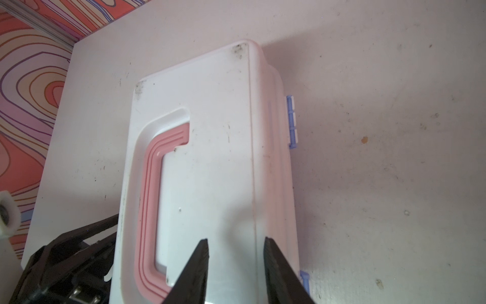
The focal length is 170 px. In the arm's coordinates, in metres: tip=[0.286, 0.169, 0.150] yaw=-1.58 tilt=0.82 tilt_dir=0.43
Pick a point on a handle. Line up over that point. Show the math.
Handle: at (149, 184)
Where the gripper would land: (238, 244)
Gap right in the picture ≈ -0.084 m
Gap up in the picture ≈ 0.037 m
Picture right, in the arm's axes = (cos(yaw), sin(yaw)) = (cos(-1.58), sin(-1.58)) = (-0.009, -1.000)
Picture up, in the arm's axes = (-sin(yaw), cos(yaw)) = (1.000, -0.009)
Move = gap right × picture right + gap up × picture up = -0.084 × (-0.009, -1.000) + 0.037 × (1.000, -0.009) = (0.038, 0.084) m
Goal = tip + move = (0.286, 0.169) + (0.038, 0.084) = (0.324, 0.253) m
Length of the move = √(0.038² + 0.084²) = 0.092 m
Lined up before the move (within 0.02 m)? 0.092 ≥ 0.02, so no
